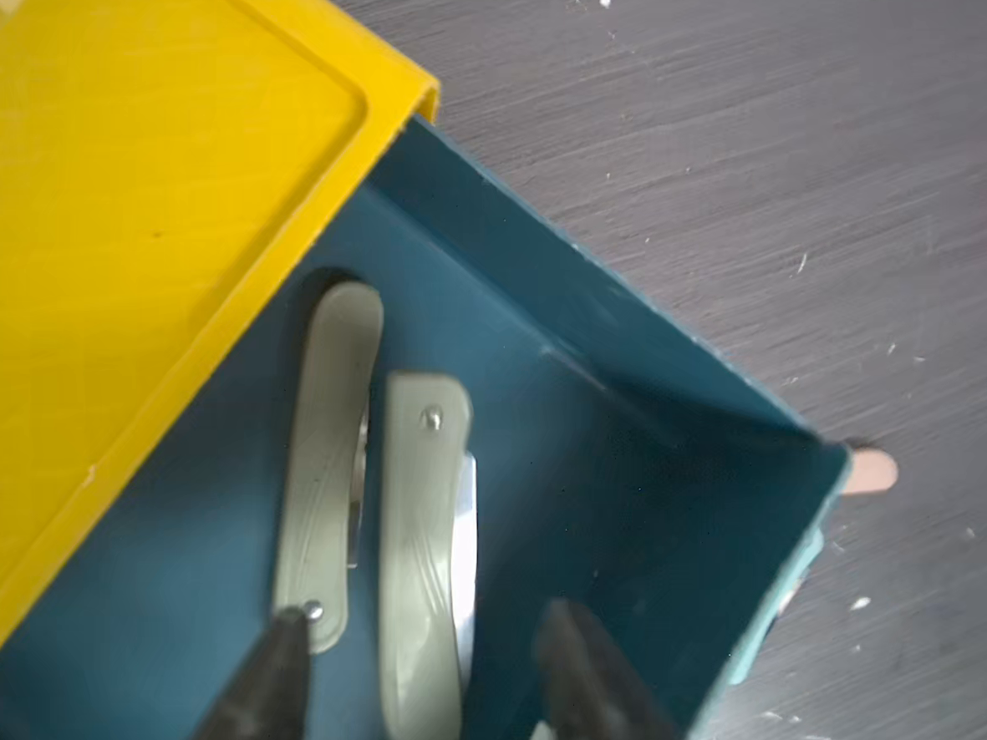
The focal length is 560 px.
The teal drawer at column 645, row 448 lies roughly 0.11 m from the fingertips.
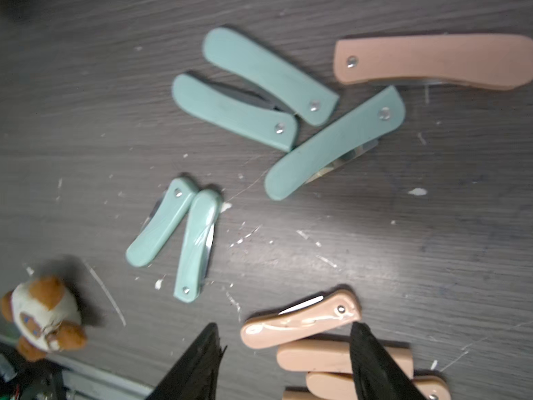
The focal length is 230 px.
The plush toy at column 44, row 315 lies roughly 0.27 m from the fingertips.
